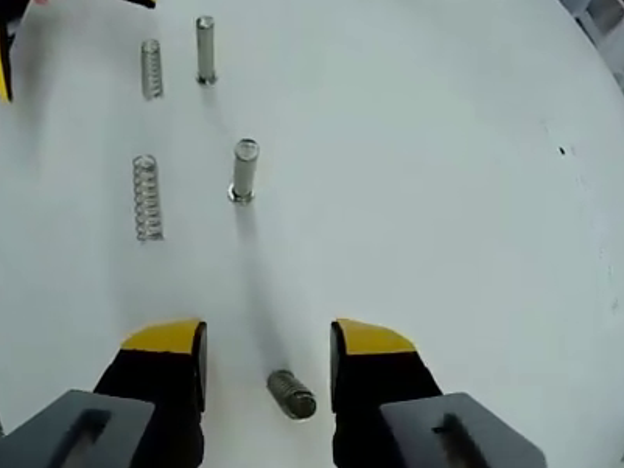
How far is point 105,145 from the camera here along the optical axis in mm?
188

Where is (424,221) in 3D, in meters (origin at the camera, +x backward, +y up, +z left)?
(-0.233, 0.007, -0.083)

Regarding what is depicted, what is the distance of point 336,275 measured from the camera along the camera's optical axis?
20.6cm

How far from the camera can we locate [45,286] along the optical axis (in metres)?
0.155

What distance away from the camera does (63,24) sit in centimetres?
20.1

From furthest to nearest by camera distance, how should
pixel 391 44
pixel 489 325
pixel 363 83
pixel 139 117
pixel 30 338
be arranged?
1. pixel 391 44
2. pixel 363 83
3. pixel 489 325
4. pixel 139 117
5. pixel 30 338

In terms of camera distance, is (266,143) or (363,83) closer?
(266,143)

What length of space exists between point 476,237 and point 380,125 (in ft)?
0.391

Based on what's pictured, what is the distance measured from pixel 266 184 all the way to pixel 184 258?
0.071m

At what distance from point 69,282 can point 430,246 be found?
24.2cm

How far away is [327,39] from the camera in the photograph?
0.262 meters

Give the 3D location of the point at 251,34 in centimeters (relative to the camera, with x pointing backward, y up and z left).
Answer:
(-24.3, 17.1, 4.8)

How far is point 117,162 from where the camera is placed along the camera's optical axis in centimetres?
18.8

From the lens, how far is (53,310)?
153mm

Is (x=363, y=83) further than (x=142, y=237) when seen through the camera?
Yes

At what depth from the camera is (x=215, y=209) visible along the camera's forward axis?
0.197m

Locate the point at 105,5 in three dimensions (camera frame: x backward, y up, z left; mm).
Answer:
(-217, 221, 198)

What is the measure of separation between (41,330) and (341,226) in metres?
0.207

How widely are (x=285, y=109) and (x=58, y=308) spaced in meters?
0.210

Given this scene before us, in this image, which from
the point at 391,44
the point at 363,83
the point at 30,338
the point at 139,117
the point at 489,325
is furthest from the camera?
the point at 391,44

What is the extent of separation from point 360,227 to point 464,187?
4.19 inches

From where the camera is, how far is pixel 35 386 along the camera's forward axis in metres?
0.136
